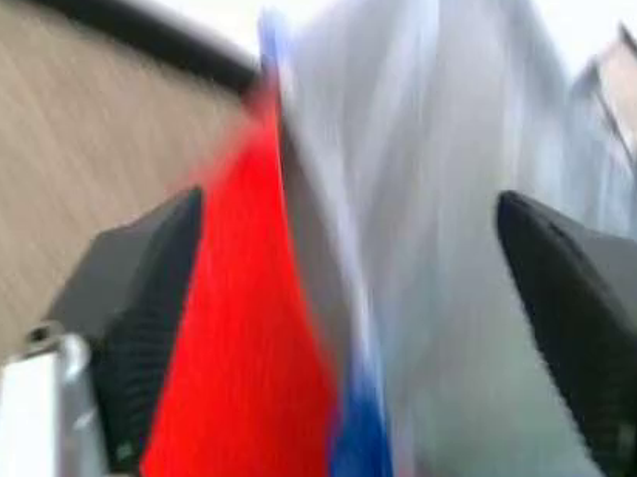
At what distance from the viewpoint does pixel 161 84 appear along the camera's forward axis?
1.770ft

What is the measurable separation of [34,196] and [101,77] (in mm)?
129

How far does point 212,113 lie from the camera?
57.3cm

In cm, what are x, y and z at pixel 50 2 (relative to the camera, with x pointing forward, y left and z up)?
(47.2, 25.7, 17.0)

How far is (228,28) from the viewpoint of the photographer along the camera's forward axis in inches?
21.45

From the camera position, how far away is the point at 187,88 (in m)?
0.563

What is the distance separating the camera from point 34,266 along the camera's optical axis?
0.380 metres

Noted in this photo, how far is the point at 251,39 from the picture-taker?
56.4 centimetres

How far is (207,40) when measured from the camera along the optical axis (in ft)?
1.788

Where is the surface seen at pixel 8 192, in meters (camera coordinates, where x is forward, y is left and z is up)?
(0.390, 0.244, 0.027)

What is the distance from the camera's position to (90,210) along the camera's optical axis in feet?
1.406

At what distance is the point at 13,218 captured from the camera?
1.263 feet

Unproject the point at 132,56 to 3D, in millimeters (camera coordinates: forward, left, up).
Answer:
(527, 197, 145)
